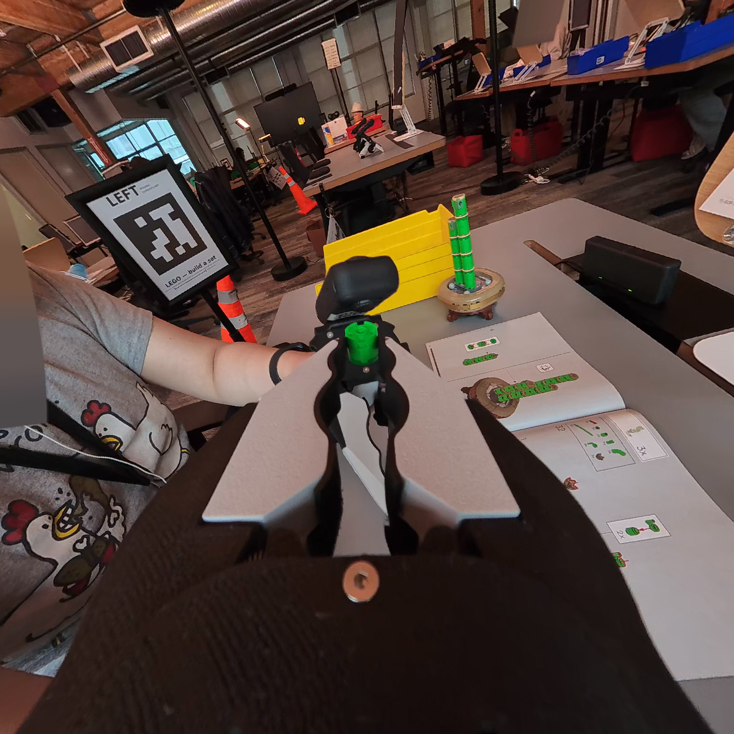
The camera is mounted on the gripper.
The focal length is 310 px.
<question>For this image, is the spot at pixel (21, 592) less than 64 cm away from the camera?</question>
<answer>Yes</answer>
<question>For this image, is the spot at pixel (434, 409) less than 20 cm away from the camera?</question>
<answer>Yes</answer>
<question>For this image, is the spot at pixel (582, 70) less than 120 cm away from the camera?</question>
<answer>No</answer>
